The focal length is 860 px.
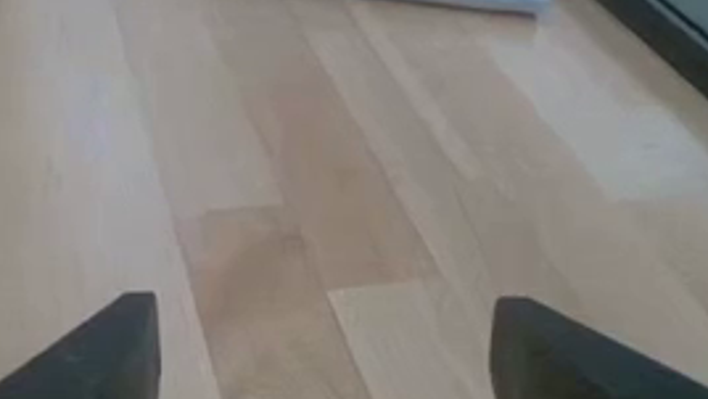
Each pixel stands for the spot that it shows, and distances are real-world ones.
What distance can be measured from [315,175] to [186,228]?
0.211ft

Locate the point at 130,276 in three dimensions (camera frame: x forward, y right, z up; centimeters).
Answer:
(29.3, -7.9, -2.7)

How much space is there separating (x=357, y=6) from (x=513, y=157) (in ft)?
0.464

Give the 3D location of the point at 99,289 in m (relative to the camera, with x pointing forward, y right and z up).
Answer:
(0.285, -0.088, -0.031)

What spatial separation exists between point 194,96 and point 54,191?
9.0 centimetres

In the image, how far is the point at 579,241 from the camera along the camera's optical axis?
355 millimetres

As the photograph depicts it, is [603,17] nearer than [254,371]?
No

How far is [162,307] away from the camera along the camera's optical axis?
0.936ft

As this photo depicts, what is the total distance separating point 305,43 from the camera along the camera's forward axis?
439 mm

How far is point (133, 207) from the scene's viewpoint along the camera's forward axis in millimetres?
320

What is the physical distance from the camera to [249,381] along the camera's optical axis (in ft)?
0.885

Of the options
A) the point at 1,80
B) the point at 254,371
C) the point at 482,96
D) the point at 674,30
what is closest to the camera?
the point at 254,371

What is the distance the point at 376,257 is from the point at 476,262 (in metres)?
0.039

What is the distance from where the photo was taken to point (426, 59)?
44.5cm

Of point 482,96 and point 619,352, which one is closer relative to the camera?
point 619,352

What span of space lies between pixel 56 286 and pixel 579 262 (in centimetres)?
19.8

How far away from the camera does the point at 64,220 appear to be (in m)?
0.308

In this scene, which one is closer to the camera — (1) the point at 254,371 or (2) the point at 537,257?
(1) the point at 254,371

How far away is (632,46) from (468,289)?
0.770ft

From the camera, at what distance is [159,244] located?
30.8 cm

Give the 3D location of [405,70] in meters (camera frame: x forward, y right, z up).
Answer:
(0.434, 0.024, 0.064)

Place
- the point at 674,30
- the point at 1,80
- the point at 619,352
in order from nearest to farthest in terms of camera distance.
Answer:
1. the point at 619,352
2. the point at 1,80
3. the point at 674,30

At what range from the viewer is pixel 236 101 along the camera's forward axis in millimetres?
386
